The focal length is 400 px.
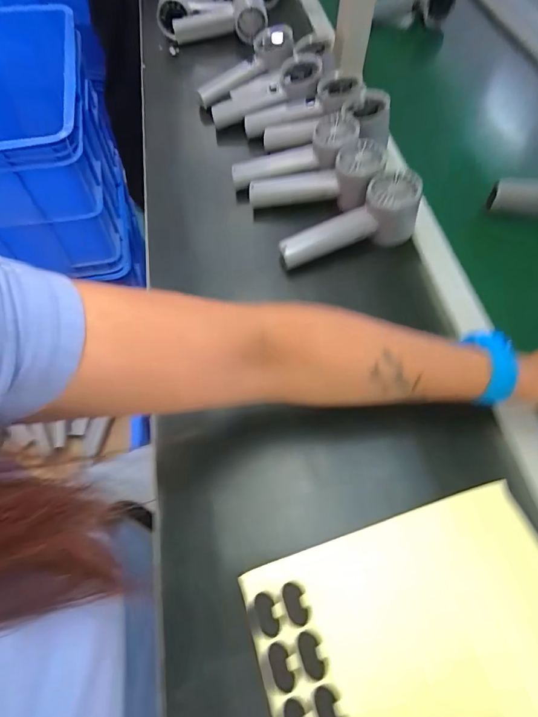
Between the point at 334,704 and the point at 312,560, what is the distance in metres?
0.087

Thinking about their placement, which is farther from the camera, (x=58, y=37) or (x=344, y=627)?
(x=58, y=37)

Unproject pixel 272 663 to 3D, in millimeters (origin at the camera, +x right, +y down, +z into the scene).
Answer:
(2, 213, 277)

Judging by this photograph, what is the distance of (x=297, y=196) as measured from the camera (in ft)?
1.568

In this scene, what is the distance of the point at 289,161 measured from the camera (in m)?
0.494

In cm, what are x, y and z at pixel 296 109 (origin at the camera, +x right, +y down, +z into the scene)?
(3.7, -33.4, 53.2)

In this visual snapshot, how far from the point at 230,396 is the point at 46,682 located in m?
0.164

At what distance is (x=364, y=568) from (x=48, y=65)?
4.121 feet

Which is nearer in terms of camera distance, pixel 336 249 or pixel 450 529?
pixel 450 529

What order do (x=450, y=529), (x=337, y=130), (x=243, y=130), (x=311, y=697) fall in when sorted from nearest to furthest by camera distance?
(x=311, y=697)
(x=450, y=529)
(x=337, y=130)
(x=243, y=130)

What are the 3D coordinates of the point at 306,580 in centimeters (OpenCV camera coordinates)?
(2.9, 16.8, 30.0)

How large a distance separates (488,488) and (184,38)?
2.724ft

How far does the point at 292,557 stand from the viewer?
0.305 m

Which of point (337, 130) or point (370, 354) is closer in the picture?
point (370, 354)

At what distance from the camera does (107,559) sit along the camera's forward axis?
0.639 ft

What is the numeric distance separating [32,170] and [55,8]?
456 mm

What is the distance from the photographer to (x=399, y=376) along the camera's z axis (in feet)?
0.934

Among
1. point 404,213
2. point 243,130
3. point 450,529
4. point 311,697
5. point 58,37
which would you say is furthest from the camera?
point 58,37

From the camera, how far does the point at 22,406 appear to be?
17.5cm

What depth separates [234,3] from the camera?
677mm

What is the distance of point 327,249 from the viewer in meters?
0.437

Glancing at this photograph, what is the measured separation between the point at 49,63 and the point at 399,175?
1006 millimetres

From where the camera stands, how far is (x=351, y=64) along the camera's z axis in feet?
1.895
